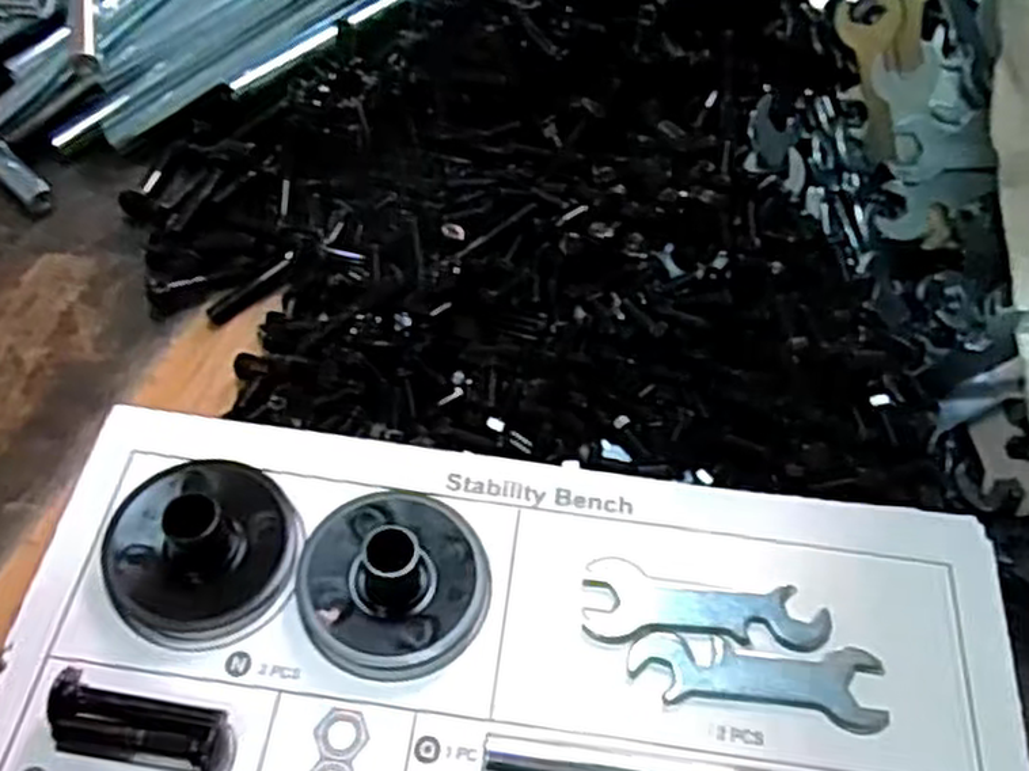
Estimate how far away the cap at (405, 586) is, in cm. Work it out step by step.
Opposite edges: (295, 586), (490, 585)
Actual span across the view: about 7.3 cm
Apparent span = sqrt((490 - 295)^2 + (586 - 585)^2) = 195 px
Focal length: about 960 px
Depth = focal length * actual span / apparent span = 960 * 7.3 / 195 = 35.9 cm
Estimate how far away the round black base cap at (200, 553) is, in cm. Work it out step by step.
Opposite edges: (101, 552), (297, 552)
Actual span across the view: about 7.4 cm
Apparent span = 297 - 101 = 196 px
Depth = focal length * actual span / apparent span = 960 * 7.4 / 196 = 36.2 cm
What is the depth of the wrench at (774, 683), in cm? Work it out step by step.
Opposite edges: (628, 673), (888, 712)
Actual span across the view: about 9.8 cm
Apparent span = sqrt((888 - 628)^2 + (712 - 673)^2) = 263 px
Depth = focal length * actual span / apparent span = 960 * 9.8 / 263 = 35.8 cm
